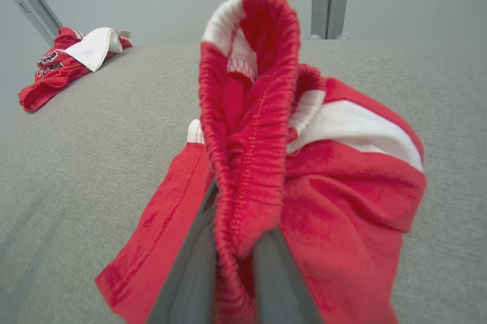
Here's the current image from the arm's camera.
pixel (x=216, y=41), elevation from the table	0.120 metres.
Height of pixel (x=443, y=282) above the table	0.000 metres.
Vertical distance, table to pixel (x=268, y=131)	0.098 metres.
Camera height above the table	0.159 metres.
